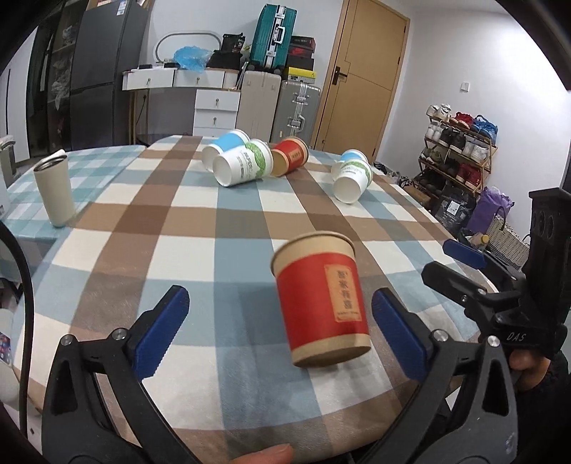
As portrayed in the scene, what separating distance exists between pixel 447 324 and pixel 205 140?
0.736 meters

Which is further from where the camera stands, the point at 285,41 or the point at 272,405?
the point at 285,41

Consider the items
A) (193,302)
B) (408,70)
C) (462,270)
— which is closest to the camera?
(193,302)

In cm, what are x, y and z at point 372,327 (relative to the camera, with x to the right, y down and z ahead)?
(9.5, 10.4, 19.5)

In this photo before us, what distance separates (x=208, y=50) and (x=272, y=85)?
0.781 m

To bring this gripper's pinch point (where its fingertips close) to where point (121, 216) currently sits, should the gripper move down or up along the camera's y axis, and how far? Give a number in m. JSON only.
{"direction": "up", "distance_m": 0.049}

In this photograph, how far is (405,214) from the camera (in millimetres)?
461

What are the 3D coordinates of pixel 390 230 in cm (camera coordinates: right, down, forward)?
(20.9, 0.8, 37.8)

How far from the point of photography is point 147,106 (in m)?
1.777

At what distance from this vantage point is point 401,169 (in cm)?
254.7

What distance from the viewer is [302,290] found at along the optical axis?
0.142 meters

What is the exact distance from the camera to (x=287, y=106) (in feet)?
6.285

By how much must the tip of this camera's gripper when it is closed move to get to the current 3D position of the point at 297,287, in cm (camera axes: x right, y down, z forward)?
(1.2, 0.7, 1.4)

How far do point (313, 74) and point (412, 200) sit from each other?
196.9 centimetres

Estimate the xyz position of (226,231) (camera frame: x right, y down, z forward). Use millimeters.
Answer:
(-70, 7, 280)

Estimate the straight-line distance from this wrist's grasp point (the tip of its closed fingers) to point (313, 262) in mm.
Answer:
31

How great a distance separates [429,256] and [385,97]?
2995 mm

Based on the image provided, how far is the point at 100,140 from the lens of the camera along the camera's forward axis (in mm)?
1334

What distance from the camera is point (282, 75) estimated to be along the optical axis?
179.7cm

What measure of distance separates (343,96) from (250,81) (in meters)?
1.310

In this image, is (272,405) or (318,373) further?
(318,373)

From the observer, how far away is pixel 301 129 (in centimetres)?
210.0

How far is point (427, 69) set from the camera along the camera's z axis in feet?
5.865

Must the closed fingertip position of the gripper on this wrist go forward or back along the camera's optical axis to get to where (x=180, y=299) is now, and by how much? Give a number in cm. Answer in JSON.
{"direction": "back", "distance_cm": 3.4}

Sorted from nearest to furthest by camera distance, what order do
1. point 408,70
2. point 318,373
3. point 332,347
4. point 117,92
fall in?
1. point 332,347
2. point 318,373
3. point 117,92
4. point 408,70

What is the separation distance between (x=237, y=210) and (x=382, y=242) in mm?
239
